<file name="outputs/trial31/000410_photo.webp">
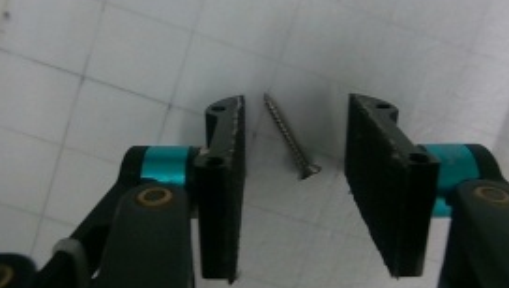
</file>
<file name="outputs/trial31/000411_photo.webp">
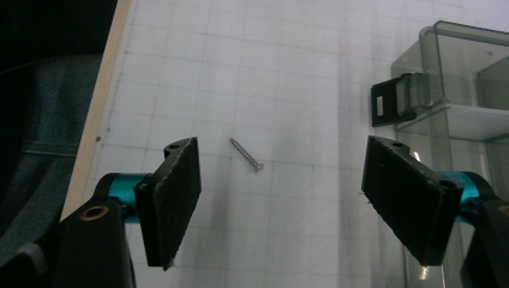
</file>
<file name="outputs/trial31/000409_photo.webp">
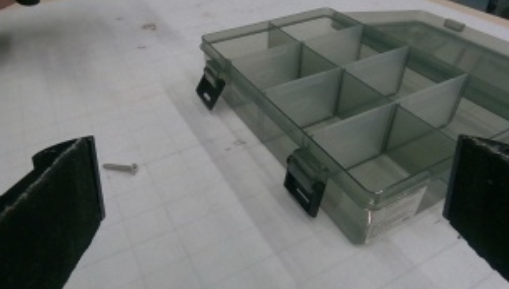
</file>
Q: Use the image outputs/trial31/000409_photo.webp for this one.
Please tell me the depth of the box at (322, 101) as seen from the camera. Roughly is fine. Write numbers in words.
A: ten inches
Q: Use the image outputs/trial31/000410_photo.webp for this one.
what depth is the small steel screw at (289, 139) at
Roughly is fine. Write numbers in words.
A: four inches
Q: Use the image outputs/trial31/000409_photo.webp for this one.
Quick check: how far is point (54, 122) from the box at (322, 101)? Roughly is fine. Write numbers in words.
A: eight inches
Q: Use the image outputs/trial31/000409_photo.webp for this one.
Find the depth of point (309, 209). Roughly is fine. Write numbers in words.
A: eight inches
